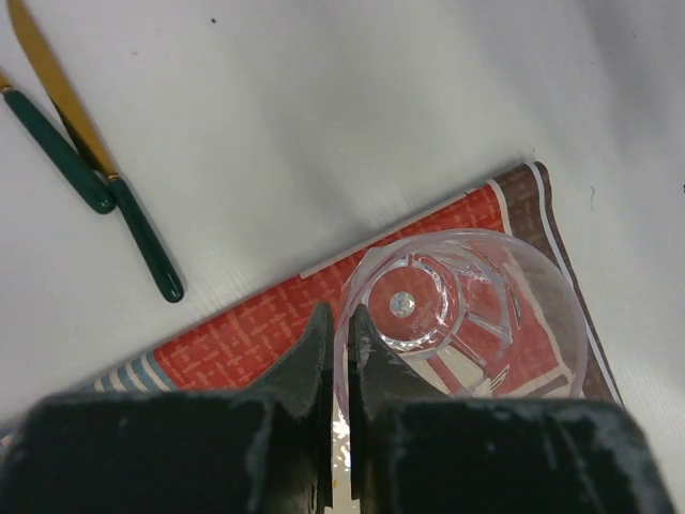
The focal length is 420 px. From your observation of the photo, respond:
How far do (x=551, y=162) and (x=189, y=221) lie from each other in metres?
0.248

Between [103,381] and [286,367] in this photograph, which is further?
[103,381]

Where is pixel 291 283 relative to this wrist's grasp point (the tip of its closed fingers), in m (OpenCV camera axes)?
(-0.034, -0.002, 0.119)

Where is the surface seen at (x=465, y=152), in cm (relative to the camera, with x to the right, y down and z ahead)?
(7.8, -7.0, 28.1)

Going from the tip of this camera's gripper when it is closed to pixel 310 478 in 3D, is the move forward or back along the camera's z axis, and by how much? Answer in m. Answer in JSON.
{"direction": "back", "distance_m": 0.093}

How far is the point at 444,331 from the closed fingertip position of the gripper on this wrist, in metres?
0.087

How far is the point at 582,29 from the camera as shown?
11.03 inches

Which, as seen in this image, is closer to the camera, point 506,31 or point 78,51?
point 78,51

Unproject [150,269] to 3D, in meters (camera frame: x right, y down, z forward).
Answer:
(-0.123, 0.008, 0.257)

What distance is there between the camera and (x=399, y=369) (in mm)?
87

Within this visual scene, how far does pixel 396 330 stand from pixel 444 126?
0.144 m

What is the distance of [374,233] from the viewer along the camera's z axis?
0.279 metres

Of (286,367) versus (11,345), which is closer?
(286,367)

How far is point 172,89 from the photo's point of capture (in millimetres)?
249

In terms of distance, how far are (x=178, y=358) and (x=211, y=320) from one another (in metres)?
0.032

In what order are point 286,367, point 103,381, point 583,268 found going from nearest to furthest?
1. point 286,367
2. point 103,381
3. point 583,268

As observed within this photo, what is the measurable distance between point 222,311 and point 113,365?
77 mm

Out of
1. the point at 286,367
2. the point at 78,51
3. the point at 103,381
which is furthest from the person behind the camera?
the point at 103,381

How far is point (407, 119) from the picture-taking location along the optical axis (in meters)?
0.272

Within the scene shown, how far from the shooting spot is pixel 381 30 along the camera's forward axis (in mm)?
262

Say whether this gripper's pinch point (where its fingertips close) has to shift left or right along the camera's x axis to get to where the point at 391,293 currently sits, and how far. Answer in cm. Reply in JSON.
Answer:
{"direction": "right", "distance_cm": 2.4}

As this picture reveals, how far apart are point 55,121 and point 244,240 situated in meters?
0.128

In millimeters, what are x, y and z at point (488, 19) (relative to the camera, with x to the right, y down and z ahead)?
(91, -155, 271)

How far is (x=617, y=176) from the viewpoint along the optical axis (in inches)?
11.82

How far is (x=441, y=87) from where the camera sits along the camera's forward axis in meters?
0.272

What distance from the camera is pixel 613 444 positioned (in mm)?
31

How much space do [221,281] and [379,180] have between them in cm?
12.2
